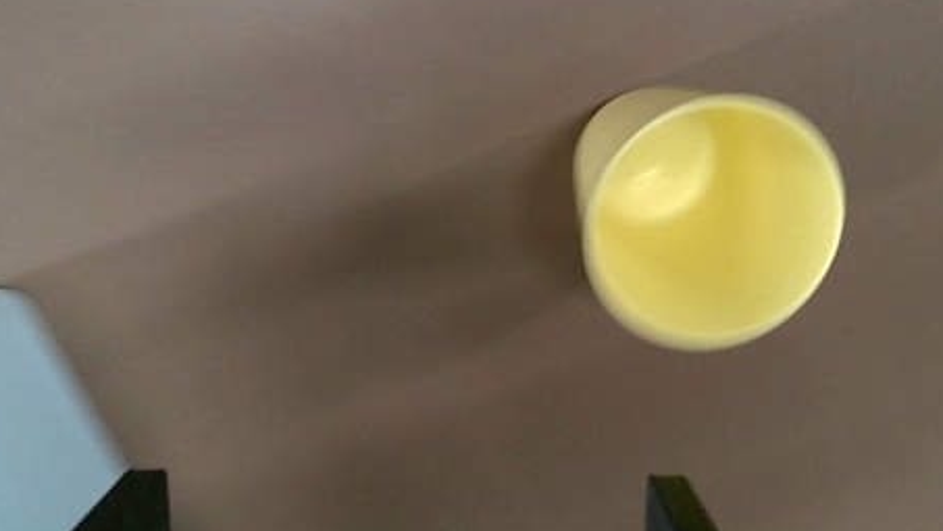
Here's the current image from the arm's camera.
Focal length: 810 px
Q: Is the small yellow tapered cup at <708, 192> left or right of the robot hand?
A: Right.
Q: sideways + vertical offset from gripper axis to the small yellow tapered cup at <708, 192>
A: 4.2in right / 1.8in up.
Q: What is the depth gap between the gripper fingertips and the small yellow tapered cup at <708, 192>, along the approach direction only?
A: 6.2in.
